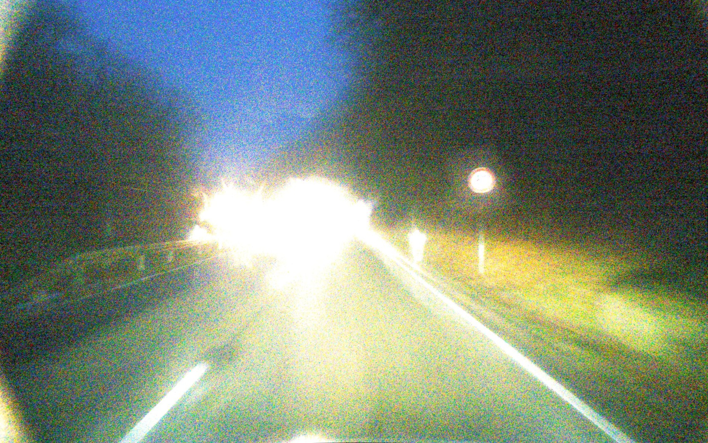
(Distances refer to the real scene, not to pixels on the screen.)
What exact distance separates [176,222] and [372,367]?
19.4 metres

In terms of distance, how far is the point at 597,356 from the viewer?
5988 mm

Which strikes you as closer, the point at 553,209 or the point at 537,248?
the point at 537,248

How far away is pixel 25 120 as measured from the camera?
131 feet

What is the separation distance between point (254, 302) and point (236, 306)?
1.95ft

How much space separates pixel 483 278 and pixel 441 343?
7.34m

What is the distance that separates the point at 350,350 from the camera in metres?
6.93

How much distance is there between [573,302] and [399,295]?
4.30 m

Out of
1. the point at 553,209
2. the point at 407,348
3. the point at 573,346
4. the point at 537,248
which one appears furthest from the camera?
the point at 553,209

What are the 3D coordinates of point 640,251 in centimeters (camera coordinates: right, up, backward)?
(435, -49, -922)

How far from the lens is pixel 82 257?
1348 centimetres

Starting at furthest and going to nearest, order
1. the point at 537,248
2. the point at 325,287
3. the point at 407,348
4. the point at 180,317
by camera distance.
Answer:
the point at 537,248
the point at 325,287
the point at 180,317
the point at 407,348

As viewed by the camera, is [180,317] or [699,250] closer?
[699,250]

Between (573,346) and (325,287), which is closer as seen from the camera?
(573,346)

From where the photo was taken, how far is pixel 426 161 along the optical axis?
14.9 meters

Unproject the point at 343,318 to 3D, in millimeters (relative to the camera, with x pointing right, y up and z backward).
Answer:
(-245, -1470, -9155)

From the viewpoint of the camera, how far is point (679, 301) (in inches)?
222

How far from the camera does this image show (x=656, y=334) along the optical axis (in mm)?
6116

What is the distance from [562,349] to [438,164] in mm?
8720

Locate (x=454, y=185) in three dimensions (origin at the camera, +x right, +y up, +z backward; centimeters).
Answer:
(237, 77, -1494)

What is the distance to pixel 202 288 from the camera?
13.0 meters

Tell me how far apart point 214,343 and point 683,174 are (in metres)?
9.95

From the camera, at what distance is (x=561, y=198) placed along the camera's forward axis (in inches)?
679
